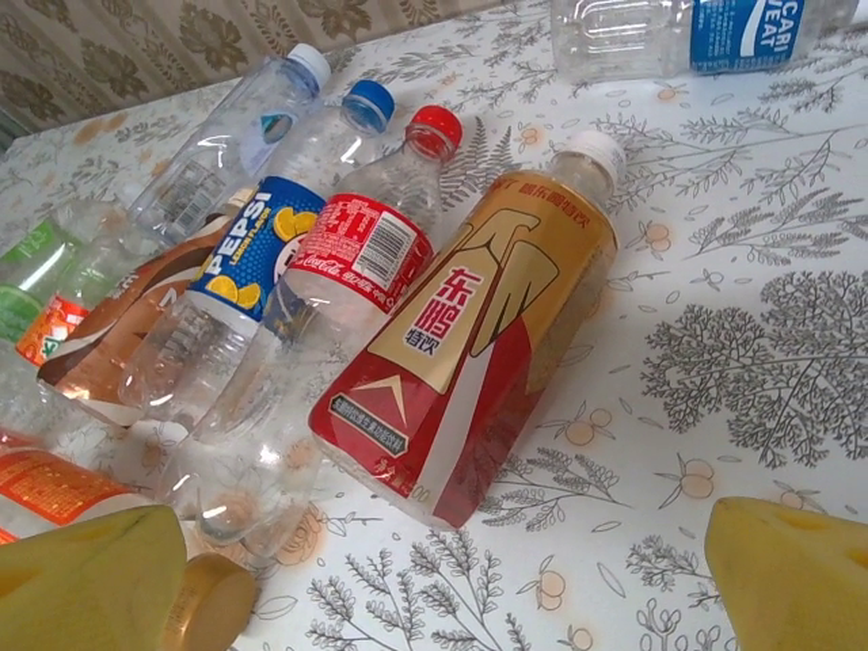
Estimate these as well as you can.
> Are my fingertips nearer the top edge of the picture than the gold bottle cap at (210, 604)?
Yes.
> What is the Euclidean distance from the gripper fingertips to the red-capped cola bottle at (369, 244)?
About 16.9 cm straight-line.
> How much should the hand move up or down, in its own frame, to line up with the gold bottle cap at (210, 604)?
11.6 cm down in the tool frame.
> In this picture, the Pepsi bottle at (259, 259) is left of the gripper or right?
From what I can see, left.
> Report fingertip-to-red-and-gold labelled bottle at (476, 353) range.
About 9.9 cm straight-line.
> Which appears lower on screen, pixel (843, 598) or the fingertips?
In the photo, pixel (843, 598) appears lower than the fingertips.
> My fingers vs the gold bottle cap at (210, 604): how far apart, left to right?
Roughly 9.0 cm left for the gold bottle cap at (210, 604).
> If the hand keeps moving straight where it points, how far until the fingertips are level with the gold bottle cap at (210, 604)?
About 7.2 cm.
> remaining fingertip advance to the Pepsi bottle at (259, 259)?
The Pepsi bottle at (259, 259) is 18.9 cm ahead.
